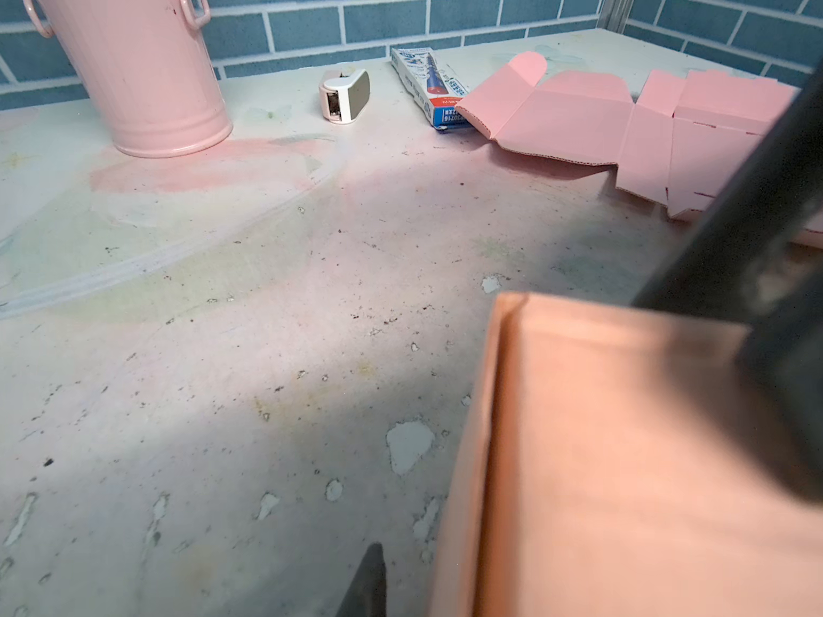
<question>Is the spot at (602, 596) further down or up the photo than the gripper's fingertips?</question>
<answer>down</answer>
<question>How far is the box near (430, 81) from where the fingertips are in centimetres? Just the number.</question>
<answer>40.9</answer>
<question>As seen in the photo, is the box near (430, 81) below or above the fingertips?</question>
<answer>above</answer>
